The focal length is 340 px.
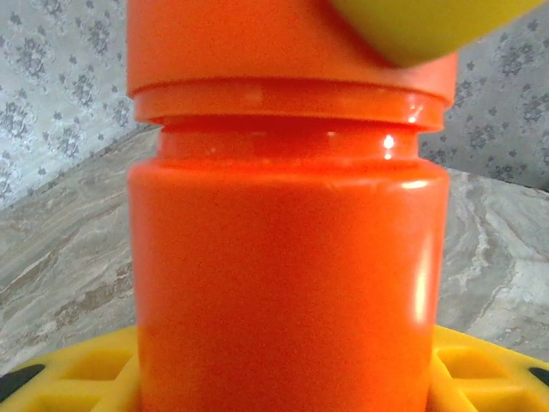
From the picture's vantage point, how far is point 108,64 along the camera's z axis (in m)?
0.560

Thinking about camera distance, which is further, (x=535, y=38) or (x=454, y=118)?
(x=454, y=118)

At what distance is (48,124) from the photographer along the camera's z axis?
1.617 feet

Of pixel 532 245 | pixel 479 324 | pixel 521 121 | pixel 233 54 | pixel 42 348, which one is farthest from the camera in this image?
pixel 521 121

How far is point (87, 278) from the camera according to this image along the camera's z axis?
14.82 inches

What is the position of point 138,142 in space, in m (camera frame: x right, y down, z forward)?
(-0.253, -0.116, 0.606)

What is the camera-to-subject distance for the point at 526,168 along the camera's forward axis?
0.587 meters

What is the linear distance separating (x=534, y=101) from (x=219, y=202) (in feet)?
2.147

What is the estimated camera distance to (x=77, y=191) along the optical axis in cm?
49.2

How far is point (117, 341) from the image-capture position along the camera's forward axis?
0.235 feet

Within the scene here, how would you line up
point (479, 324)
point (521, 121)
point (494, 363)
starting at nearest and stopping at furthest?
point (494, 363), point (479, 324), point (521, 121)

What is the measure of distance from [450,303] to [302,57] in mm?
394

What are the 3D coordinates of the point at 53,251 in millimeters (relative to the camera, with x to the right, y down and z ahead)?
(-274, 54, 406)

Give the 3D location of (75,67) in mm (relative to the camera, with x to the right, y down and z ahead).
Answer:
(-310, -213, 509)

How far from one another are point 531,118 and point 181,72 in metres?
0.663

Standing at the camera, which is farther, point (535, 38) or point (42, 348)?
point (535, 38)

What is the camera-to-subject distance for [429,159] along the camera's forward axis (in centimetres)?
64.9

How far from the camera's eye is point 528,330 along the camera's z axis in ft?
1.124

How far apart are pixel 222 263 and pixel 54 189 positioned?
1.822 feet

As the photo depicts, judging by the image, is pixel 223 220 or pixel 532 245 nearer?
pixel 223 220

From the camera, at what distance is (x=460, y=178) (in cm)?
54.5

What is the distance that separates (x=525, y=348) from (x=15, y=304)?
1.708ft

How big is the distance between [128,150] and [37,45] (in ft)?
0.622
